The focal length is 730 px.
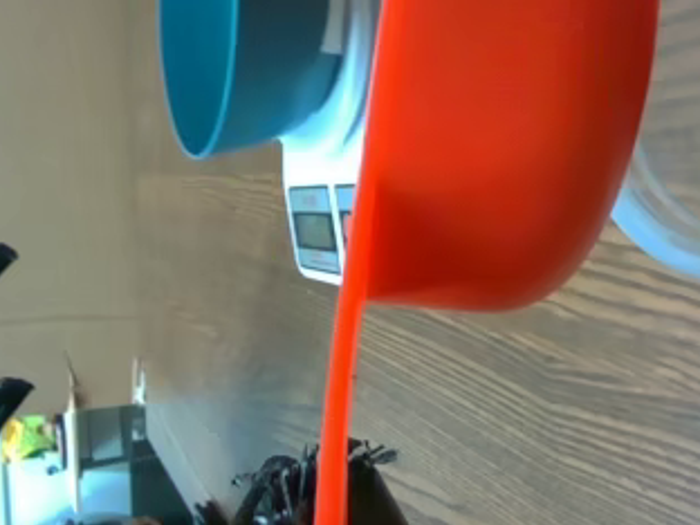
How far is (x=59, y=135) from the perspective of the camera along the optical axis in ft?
3.560

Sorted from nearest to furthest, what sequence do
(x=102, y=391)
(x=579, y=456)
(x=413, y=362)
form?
(x=579, y=456), (x=413, y=362), (x=102, y=391)

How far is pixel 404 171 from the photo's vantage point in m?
0.095

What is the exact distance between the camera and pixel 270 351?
0.613m

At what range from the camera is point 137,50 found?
3.463 ft

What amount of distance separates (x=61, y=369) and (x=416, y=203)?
1153 mm

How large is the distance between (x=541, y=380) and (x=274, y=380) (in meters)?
0.334

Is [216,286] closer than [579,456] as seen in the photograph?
No

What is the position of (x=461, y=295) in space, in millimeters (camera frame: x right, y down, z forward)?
(16, 5, 106)

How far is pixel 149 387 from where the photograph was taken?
1.158 meters

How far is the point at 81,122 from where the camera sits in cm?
109.6

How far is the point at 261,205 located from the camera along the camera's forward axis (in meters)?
0.612

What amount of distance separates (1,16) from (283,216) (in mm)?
712

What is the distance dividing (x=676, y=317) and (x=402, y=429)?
204 mm

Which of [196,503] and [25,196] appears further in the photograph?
[25,196]

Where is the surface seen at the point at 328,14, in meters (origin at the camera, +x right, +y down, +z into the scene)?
(-0.010, -0.117, 0.337)

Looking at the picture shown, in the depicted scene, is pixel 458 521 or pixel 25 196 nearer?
pixel 458 521

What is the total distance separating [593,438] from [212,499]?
0.633 m

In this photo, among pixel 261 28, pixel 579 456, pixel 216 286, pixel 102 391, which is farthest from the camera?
pixel 102 391

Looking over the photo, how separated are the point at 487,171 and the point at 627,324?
18.8 centimetres

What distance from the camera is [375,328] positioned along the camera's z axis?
17.28 inches

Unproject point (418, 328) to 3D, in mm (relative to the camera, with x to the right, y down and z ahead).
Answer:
(36, 35, 393)

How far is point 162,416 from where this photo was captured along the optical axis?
3.513 feet
